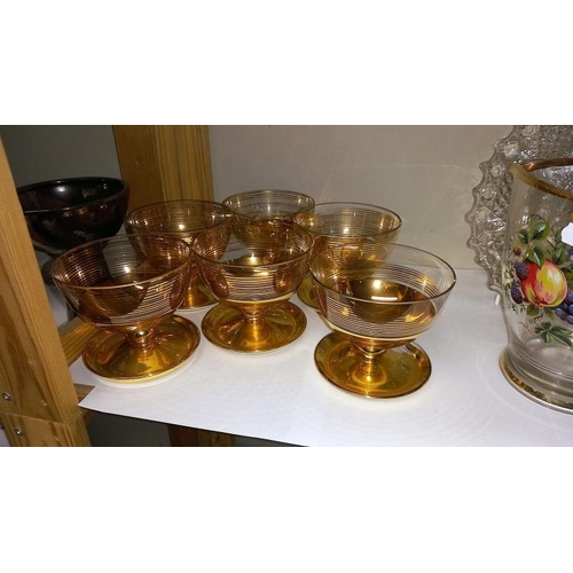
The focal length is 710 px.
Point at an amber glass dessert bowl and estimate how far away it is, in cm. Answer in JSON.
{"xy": [377, 315], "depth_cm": 45.7}
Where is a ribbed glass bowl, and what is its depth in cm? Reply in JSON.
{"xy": [130, 304], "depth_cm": 46.1}
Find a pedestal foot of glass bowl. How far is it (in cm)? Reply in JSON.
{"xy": [140, 361], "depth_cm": 48.4}
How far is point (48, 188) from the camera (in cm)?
54.7
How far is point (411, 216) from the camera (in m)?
0.585
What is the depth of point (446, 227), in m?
0.583
